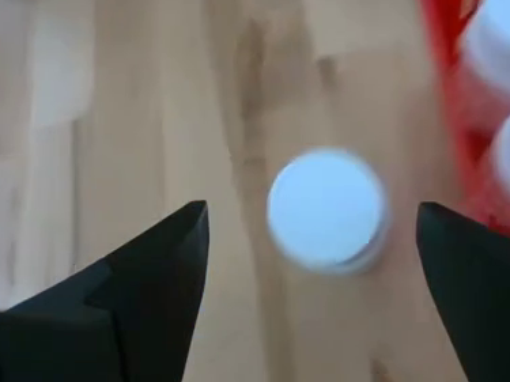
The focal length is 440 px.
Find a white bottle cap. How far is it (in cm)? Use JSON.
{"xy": [327, 199], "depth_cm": 13.5}
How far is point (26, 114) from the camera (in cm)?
26.9
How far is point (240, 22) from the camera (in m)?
0.247
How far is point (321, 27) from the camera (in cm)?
23.4
